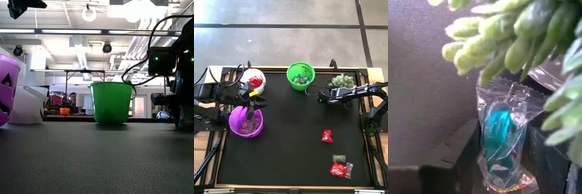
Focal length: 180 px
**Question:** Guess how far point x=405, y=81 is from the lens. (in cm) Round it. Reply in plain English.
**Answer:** Approximately 11 cm.

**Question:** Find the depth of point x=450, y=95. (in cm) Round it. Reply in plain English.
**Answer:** Maybe 10 cm.

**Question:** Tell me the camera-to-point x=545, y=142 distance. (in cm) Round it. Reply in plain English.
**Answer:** About 8 cm from the camera.

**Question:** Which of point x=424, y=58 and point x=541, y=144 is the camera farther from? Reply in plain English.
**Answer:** I think point x=424, y=58.

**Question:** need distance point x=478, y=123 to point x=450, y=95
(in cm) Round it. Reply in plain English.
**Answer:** 2 cm or so.

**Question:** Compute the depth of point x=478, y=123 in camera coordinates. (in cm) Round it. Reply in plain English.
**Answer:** About 10 cm.

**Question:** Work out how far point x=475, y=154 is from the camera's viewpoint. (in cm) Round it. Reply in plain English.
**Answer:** Point x=475, y=154 sits about 9 cm away.

